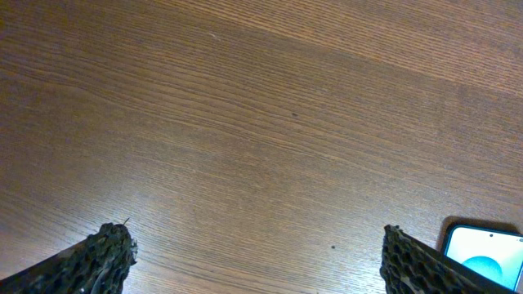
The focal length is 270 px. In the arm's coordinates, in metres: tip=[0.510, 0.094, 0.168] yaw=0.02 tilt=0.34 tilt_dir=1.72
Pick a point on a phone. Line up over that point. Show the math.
Phone: pixel (485, 249)
Going straight down, the gripper lands at: (269, 159)
Error right in the picture ≈ 0.221 m
Error up in the picture ≈ -0.088 m
Picture right, in the arm's axes = (cos(yaw), sin(yaw)) = (cos(0.02), sin(0.02)) = (1.000, 0.020)
Picture up, in the arm's axes = (-sin(yaw), cos(yaw)) = (-0.020, 1.000)
Move = error right * picture right + error up * picture up = 0.221 * (1.000, 0.020) + (-0.088) * (-0.020, 1.000) = (0.223, -0.084) m
Target = tip + move = (0.510, 0.094) + (0.223, -0.084) = (0.733, 0.010) m
Length of the move = sqrt(0.223^2 + (-0.084)^2) = 0.238 m
Lined up before the move (within 0.02 m)? 0.238 >= 0.02, so no
